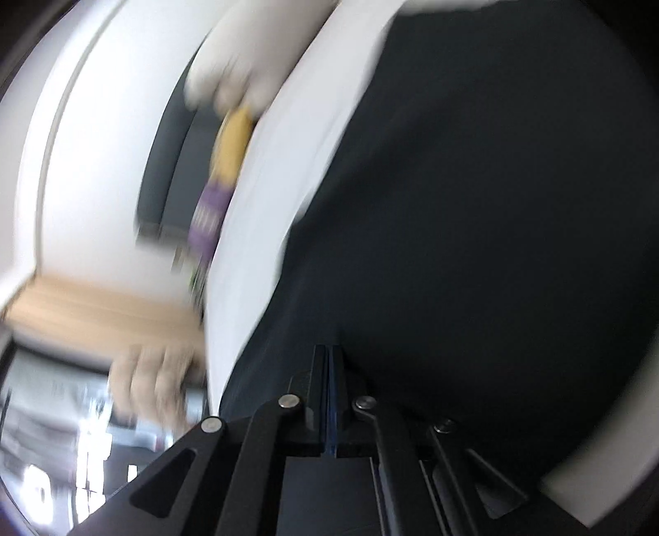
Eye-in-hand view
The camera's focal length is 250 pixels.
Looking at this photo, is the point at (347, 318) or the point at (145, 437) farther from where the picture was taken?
The point at (145, 437)
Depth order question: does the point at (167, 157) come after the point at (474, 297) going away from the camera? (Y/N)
Y
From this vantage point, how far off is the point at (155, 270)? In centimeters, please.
169.1 centimeters
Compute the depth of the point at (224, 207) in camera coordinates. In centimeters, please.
99.4 centimeters
